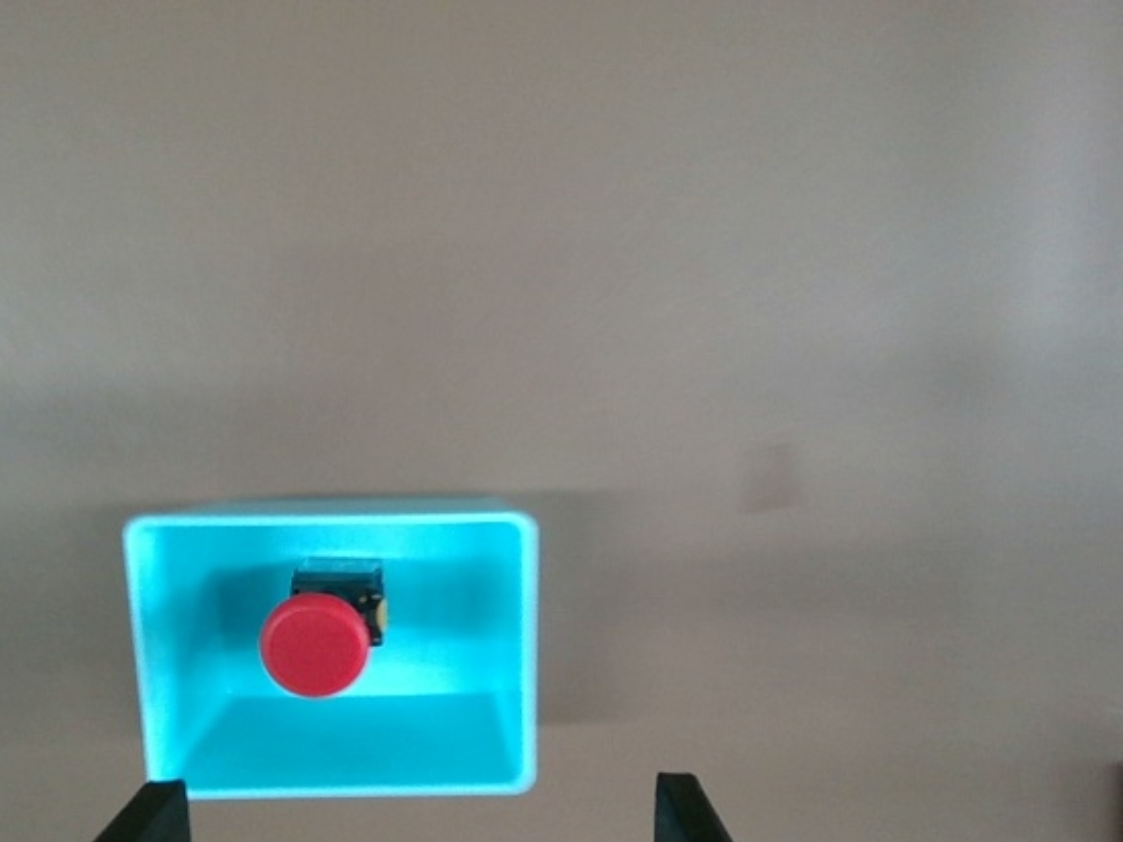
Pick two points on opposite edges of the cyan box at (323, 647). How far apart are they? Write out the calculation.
Actual size ≈ 14.6 cm
Opposite edges: (135, 651), (534, 644)
Apparent size = sqrt((534 - 135)^2 + (651 - 644)^2) = 399 px
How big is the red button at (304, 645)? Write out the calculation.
Actual size ≈ 3.8 cm
Opposite edges: (261, 645), (369, 645)
Apparent size = 369 - 261 = 108 px
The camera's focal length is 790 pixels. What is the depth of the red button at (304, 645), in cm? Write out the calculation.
Depth = focal length * actual size / apparent size = 790 * 3.8 / 108 = 27.8 cm
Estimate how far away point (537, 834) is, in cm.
38.2
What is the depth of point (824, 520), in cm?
35.6
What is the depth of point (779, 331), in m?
0.340
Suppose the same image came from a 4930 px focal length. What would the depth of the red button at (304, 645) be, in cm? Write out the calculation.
Depth = focal length * actual size / apparent size = 4930 * 3.8 / 108 = 173.5 cm
